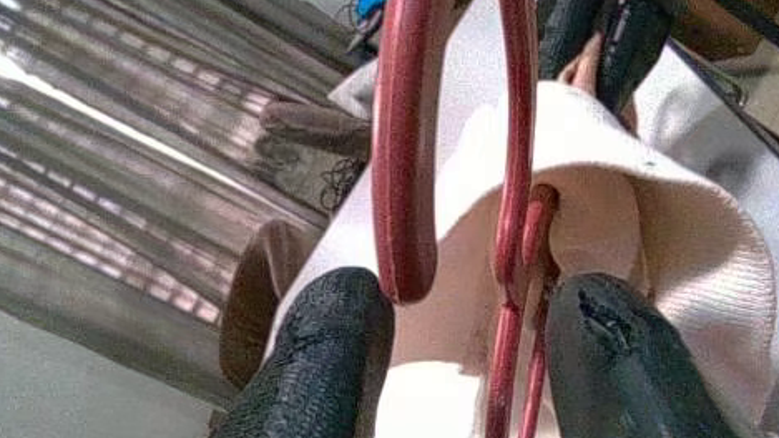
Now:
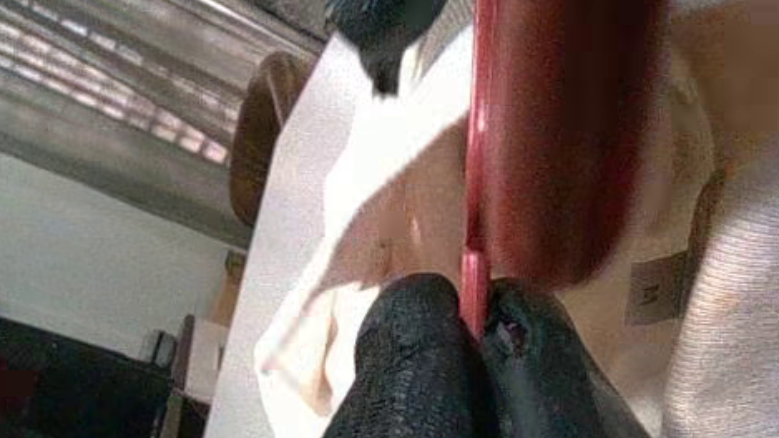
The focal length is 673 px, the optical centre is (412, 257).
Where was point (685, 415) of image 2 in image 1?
out of view
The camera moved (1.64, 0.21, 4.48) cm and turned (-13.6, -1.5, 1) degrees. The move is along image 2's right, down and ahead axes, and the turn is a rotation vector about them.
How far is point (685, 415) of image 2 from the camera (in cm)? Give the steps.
Match in image 1: out of view, so can't triangulate
Estimated depth ≈ 12.0 cm
